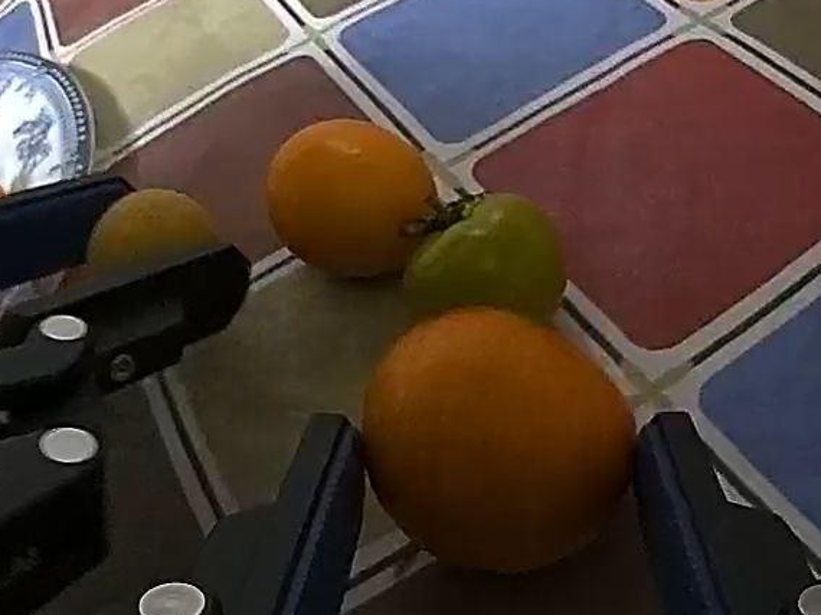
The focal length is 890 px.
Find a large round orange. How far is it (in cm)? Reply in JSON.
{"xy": [497, 438], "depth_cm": 11.5}
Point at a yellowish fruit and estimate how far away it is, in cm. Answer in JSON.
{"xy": [153, 223], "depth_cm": 16.4}
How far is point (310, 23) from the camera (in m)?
0.261
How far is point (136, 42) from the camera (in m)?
0.281
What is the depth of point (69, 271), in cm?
18.8
